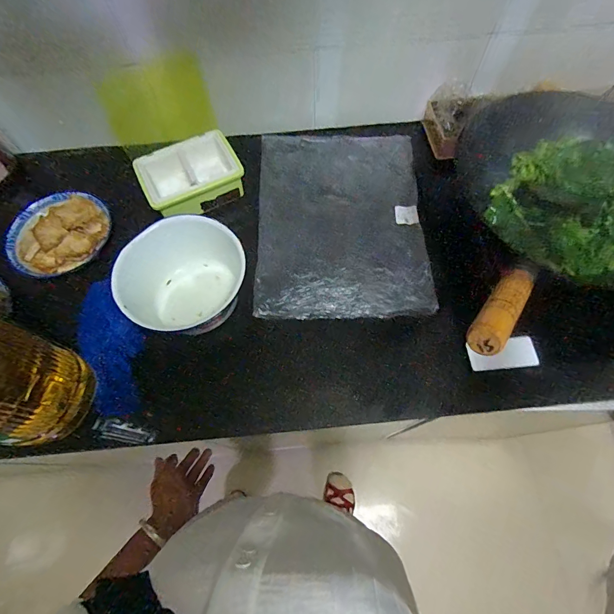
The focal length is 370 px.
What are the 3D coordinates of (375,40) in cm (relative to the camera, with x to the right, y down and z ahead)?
(12.1, -47.2, 64.6)

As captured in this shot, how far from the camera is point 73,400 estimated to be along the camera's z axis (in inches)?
20.25

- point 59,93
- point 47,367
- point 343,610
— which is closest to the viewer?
point 343,610

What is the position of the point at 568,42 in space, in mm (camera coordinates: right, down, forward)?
(505, -511, 705)

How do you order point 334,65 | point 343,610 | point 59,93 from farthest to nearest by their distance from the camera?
1. point 59,93
2. point 334,65
3. point 343,610

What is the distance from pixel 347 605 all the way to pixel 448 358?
1.302ft

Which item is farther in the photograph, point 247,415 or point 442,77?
point 442,77

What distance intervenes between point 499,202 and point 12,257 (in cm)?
79.7

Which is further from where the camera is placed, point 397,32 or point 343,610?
point 397,32

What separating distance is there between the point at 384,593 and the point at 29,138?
1072mm

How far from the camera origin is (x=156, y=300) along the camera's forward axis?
58.5cm

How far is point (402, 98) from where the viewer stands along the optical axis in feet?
2.368

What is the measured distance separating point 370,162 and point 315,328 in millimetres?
361

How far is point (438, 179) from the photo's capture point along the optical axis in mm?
653

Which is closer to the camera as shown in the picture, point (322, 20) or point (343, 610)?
point (343, 610)

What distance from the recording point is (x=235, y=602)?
224mm

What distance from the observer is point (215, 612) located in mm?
217

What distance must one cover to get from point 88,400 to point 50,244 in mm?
283

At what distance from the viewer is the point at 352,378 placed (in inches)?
23.04

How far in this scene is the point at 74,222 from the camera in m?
0.640

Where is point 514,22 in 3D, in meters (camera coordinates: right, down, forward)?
(0.345, -0.474, 0.607)

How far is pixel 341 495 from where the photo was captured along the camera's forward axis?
43.54 inches

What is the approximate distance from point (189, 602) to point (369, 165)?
697 mm
